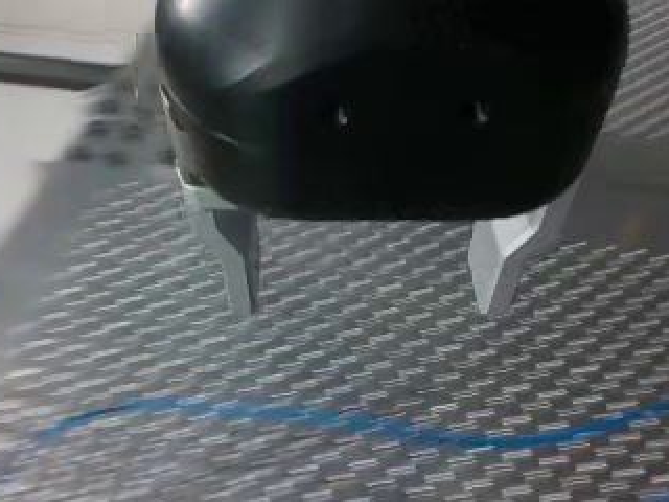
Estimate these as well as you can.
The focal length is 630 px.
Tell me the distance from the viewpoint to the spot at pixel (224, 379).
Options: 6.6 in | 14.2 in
14.2 in
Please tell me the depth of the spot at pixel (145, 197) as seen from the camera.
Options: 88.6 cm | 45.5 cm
45.5 cm
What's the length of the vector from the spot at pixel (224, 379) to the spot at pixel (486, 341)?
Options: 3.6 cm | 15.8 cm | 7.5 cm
15.8 cm
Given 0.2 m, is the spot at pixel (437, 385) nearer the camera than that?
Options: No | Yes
No
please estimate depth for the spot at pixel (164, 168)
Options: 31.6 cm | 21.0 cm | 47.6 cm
47.6 cm
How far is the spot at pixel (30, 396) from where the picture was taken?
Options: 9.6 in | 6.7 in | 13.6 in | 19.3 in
13.6 in
